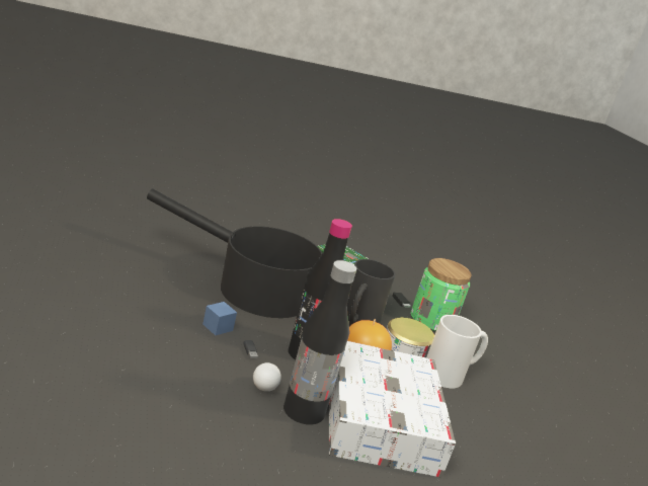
The estimated depth of the mug at pixel column 456, row 348 from the camera is 107.3 cm.
The picture puts the bottle at pixel column 321, row 350 at a depth of 88.6 cm.
distance from the mug at pixel column 456, row 348 to the bottle at pixel column 321, row 350 is roughly 28.3 cm
Of the box at pixel column 390, row 411 and the block at pixel column 220, row 318, the one sitting further away is the block.
